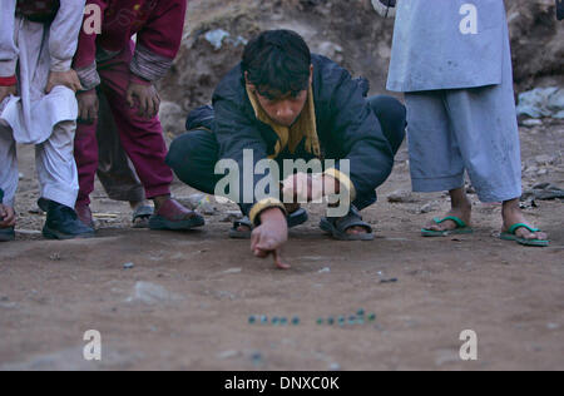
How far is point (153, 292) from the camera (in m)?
2.351
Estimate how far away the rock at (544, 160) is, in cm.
583.6
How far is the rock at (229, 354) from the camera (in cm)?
180.0
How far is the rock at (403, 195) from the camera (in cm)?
509.0
